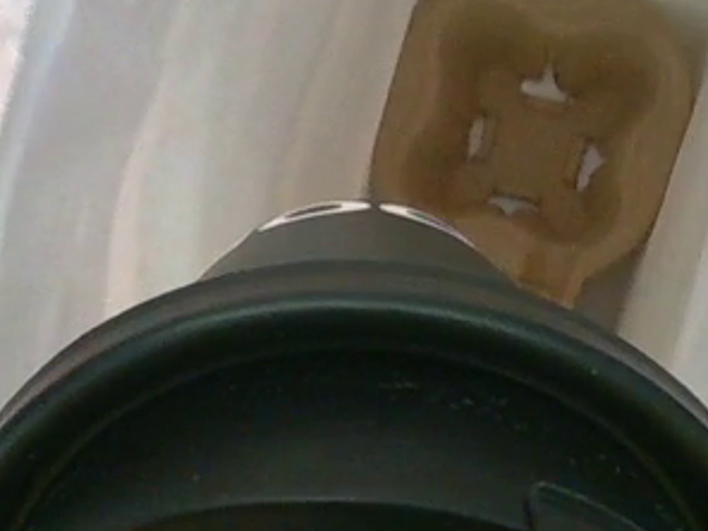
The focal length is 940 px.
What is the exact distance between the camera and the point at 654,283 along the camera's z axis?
37.3 centimetres

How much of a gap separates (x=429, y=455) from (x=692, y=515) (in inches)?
1.19

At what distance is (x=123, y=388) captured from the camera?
0.078 m

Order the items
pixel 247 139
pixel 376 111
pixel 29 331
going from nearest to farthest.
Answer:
pixel 29 331, pixel 247 139, pixel 376 111

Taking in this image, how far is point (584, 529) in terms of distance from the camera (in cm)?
6.6

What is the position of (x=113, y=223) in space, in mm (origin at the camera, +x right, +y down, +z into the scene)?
(-70, -12, 274)

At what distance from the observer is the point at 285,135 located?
13.23 inches

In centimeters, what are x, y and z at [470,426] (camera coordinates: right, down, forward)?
(0.9, 1.3, 7.3)

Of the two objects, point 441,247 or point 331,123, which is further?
point 331,123

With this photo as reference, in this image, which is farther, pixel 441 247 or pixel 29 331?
pixel 29 331

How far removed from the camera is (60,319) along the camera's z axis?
265 millimetres

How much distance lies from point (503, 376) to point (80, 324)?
213mm

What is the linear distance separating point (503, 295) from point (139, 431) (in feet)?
0.108

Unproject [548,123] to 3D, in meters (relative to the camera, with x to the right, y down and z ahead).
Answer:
(0.081, -0.058, 0.401)

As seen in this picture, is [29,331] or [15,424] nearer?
[15,424]

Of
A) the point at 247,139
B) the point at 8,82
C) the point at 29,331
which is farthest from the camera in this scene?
the point at 8,82

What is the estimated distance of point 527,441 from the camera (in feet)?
0.242

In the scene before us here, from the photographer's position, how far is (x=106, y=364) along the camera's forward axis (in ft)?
0.255

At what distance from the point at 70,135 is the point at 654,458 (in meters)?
0.204

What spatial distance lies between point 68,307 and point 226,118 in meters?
0.080

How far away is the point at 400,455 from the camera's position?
0.224 ft

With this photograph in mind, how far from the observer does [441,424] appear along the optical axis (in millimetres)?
72

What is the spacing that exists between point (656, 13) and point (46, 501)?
0.323 metres
